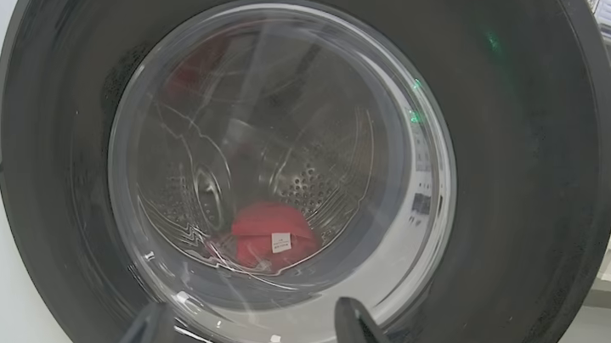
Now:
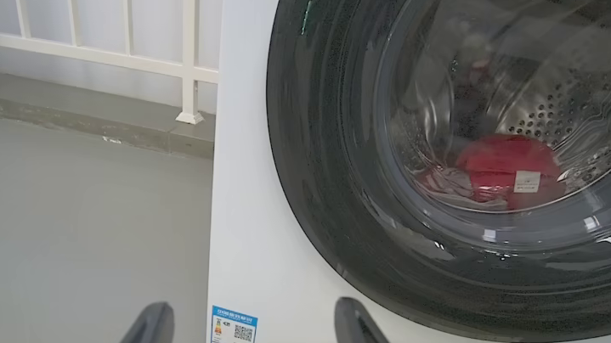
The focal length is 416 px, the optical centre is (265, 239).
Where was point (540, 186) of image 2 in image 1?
[292, 244]
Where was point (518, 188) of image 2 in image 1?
[275, 248]
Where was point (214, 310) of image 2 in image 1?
out of view
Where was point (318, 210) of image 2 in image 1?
[80, 293]
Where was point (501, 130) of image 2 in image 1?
[254, 198]
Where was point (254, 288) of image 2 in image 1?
out of view
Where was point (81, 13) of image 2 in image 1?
out of view
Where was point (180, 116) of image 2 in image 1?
out of view
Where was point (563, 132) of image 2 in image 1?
[301, 196]
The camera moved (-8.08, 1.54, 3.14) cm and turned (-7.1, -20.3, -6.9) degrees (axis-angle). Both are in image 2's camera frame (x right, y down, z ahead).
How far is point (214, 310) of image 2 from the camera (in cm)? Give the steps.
Match in image 1: out of view, so can't triangulate
Depth ≈ 53.8 cm
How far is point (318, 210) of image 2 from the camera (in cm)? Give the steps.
Match in image 1: (80, 293)
Lens distortion: small
Corrected for the turn = (80, 293) rotated by (7.1, 20.3, 6.9) degrees = (237, 226)
Shift in x = 237 − 318 = -81 px
Pixels from centre = 237 − 265 = -28 px
Depth = (focal length × move right − pixels from centre × move ahead) / shift = (416 × (-8.08) − (-28) × 3.14) / (-81) = (-3361.28 − (-87.92)) / (-81) = -3273.36 / (-81) = 40.4 cm
